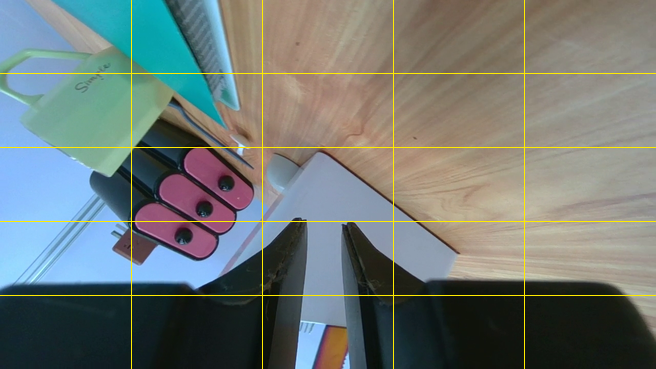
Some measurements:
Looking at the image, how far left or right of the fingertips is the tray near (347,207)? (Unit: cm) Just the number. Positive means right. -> 1.8
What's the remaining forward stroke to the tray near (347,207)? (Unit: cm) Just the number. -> 6.1
